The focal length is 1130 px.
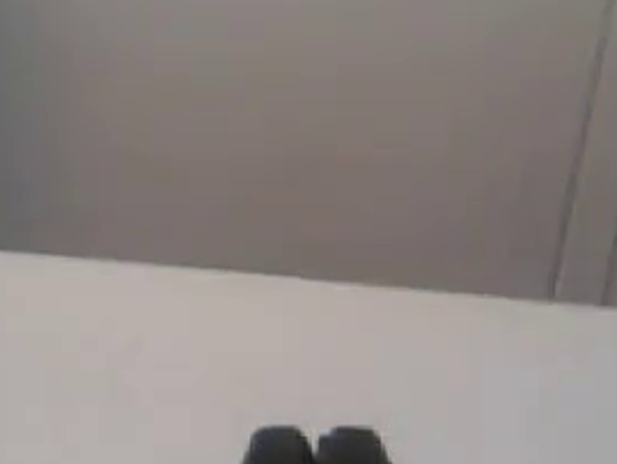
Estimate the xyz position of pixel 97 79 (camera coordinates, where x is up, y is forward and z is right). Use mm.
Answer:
(175, 1289, -242)

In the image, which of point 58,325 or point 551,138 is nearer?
point 58,325

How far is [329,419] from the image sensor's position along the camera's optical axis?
0.758 metres

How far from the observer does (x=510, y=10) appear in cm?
122.9

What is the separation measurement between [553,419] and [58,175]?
0.757 metres

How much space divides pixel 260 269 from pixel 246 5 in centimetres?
33.1

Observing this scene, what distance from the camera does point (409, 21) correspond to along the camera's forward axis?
124.2cm

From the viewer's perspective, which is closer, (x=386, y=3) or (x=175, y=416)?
(x=175, y=416)

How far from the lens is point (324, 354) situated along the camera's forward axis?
0.824 metres

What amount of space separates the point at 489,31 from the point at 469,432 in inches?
23.74

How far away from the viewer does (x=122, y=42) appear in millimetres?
1269

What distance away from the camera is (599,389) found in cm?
82.3

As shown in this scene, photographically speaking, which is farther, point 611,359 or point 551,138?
point 551,138

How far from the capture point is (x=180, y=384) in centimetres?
77.5

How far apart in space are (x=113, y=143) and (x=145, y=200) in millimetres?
81

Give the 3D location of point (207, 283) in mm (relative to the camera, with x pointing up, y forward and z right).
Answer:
(-41, 900, -81)

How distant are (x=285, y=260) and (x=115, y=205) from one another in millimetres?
217

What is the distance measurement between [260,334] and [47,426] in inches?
7.20

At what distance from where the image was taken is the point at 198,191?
1.347 metres

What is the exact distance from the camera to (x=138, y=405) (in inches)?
29.51

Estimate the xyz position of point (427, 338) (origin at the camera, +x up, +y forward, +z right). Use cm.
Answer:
(-8.1, 85.8, 9.0)
